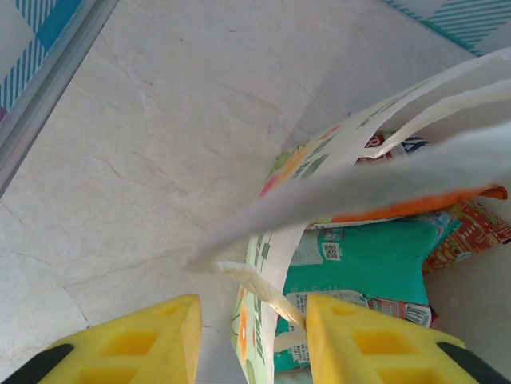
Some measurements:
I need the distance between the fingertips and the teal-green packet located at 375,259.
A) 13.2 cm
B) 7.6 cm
A)

